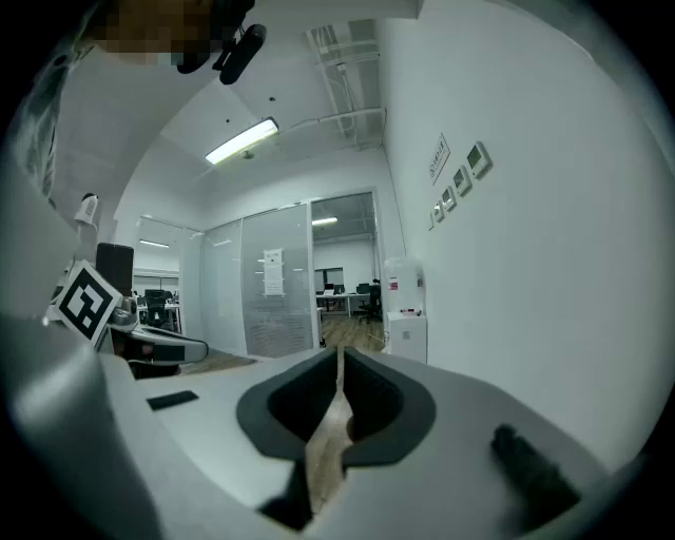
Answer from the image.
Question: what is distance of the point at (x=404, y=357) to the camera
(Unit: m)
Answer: Around 1.073 meters.

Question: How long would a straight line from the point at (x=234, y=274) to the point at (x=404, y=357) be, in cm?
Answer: Around 264.5 centimeters.

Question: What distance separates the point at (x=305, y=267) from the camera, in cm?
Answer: Around 210.6 centimeters.

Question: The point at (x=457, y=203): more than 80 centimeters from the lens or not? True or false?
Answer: False.

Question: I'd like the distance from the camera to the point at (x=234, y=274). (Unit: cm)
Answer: Around 237.0 centimeters.

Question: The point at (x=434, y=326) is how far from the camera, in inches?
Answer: Around 36.5 inches.

